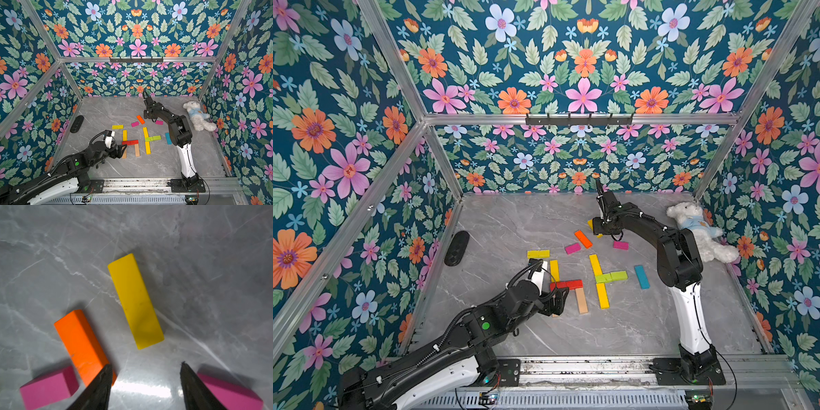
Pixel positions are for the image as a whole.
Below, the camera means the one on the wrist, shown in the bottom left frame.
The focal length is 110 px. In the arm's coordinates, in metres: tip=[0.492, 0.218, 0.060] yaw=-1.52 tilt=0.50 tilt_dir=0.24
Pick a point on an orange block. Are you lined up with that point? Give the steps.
Orange block: pixel (82, 345)
Spot straight below the gripper: (145, 352)
Gap right in the image ≈ -0.072 m
Gap up in the image ≈ 0.010 m
Image right, in the arm's axes = (cos(yaw), sin(yaw)) = (cos(-1.52), sin(-1.52)) = (0.051, -0.999)
Image up, in the arm's axes = (-sin(yaw), cos(yaw)) = (0.999, 0.051)
Move = gap right × image right + gap up × image up = -0.072 × (0.051, -0.999) + 0.010 × (0.999, 0.051) = (0.006, 0.072) m
Target = tip + move = (0.492, 0.218) + (0.006, 0.072) = (0.498, 0.290) m
Length of the move = √(0.006² + 0.072²) = 0.072 m
Lined up (within 0.02 m)? 0.072 ≥ 0.02, so no
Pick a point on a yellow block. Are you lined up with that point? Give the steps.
Yellow block: pixel (135, 301)
Spot straight below the gripper: (145, 352)
Gap right in the image ≈ -0.010 m
Gap up in the image ≈ 0.056 m
Image right, in the arm's axes = (cos(yaw), sin(yaw)) = (cos(-1.52), sin(-1.52)) = (0.051, -0.999)
Image up, in the arm's axes = (-sin(yaw), cos(yaw)) = (0.999, 0.051)
Move = gap right × image right + gap up × image up = -0.010 × (0.051, -0.999) + 0.056 × (0.999, 0.051) = (0.055, 0.013) m
Target = tip + move = (0.492, 0.218) + (0.055, 0.013) = (0.547, 0.231) m
Length of the move = √(0.055² + 0.013²) = 0.057 m
Lined up (within 0.02 m)? 0.057 ≥ 0.02, so no
